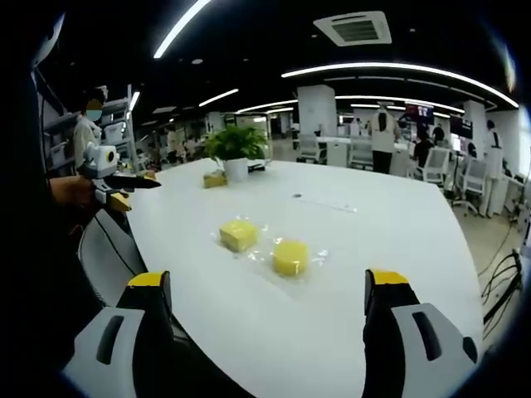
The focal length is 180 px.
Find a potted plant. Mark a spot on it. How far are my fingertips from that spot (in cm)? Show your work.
Where the fingertips would meet: pixel (281, 267), depth ~ 12.8 cm
Potted plant: pixel (233, 145), depth ~ 90.1 cm
Forward = object depth - fingertip depth = 90.1 - 12.8 = 77.3 cm
Right of the fingertips ~ -19.1 cm
Down from the fingertips ~ -32.8 cm
Distance = sqrt(forward**2 + right**2 + down**2) = sqrt(77.3**2 + (-19.1)**2 + (-32.8)**2) = 86.1 cm
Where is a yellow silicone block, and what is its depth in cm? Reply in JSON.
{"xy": [238, 234], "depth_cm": 41.8}
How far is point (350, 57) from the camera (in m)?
2.58
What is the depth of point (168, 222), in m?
0.58
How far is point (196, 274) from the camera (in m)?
0.34
